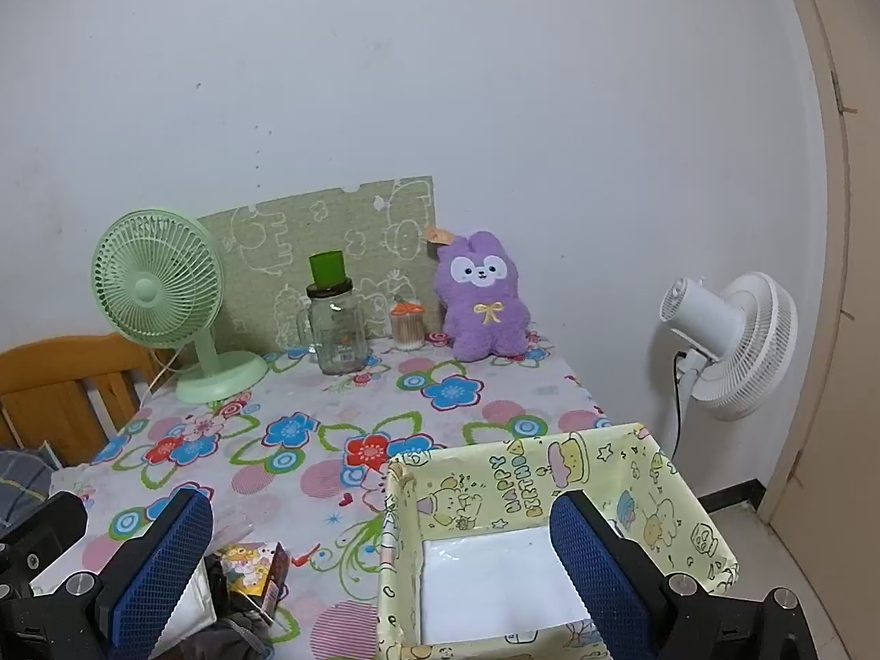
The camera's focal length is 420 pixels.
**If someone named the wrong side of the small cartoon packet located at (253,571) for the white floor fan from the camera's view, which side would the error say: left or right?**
left

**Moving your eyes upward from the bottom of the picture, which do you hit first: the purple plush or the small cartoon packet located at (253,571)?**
the small cartoon packet

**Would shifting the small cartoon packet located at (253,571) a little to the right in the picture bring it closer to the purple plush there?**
yes

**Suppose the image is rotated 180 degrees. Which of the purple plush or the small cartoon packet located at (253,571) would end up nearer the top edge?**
the small cartoon packet

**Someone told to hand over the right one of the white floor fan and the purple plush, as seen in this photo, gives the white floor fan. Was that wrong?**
no

